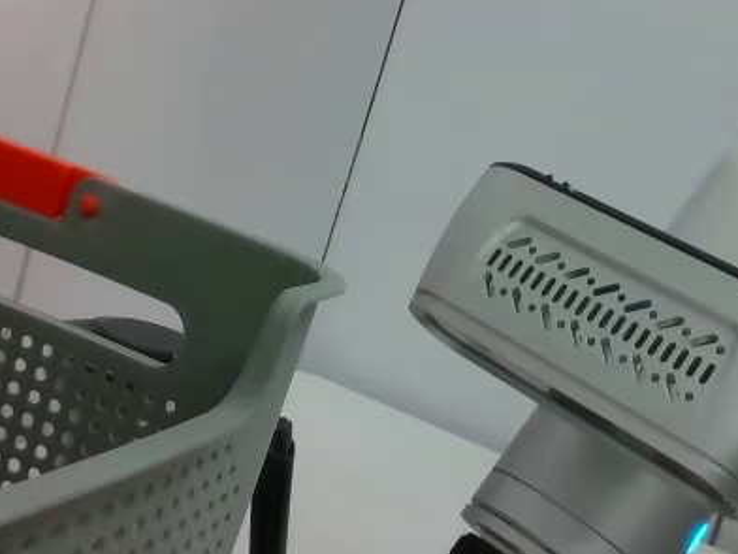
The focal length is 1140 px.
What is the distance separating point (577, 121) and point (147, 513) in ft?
2.201

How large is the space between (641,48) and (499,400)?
309 mm

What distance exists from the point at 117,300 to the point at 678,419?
0.530 m

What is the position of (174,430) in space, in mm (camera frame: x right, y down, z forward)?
(-53, 42, 315)

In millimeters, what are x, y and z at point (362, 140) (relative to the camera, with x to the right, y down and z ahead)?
(-6, -118, 990)

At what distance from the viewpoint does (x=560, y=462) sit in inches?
13.30

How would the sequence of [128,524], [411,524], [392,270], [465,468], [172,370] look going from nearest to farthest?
[128,524] → [172,370] → [411,524] → [465,468] → [392,270]

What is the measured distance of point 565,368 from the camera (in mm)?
323

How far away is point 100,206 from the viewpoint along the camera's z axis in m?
0.464

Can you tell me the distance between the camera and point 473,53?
0.948 m

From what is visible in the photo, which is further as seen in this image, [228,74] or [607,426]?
[228,74]

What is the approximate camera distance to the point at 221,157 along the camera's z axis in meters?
0.842

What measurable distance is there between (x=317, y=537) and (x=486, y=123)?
41.9 cm

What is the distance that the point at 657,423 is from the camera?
0.311 m

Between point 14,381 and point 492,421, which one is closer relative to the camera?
point 14,381

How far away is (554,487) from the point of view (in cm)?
33.7

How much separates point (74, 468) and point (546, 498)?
13.9 cm

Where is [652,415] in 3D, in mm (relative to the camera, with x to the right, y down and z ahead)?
(78, 38, 312)

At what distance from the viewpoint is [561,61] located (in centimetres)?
92.3

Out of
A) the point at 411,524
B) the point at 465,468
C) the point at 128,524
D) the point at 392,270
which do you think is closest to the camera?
the point at 128,524

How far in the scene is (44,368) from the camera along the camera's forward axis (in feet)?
1.555

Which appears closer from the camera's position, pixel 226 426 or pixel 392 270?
pixel 226 426

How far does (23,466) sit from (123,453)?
20.9cm
